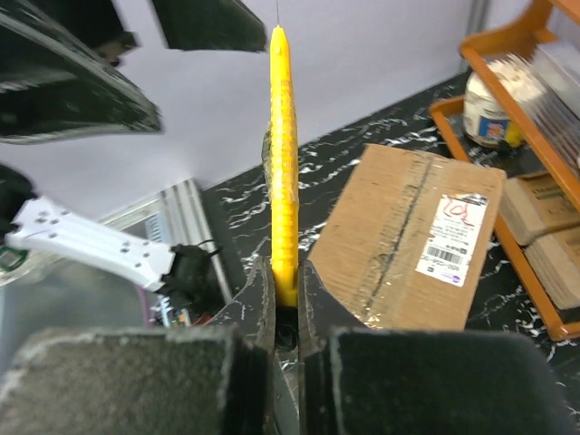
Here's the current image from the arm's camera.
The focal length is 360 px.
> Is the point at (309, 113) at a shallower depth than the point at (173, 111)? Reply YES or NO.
NO
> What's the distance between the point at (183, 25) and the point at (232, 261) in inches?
20.4 inches
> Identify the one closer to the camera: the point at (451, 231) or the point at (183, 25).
the point at (183, 25)
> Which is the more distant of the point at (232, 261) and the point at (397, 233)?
the point at (232, 261)
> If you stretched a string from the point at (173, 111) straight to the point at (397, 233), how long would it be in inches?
19.5 inches
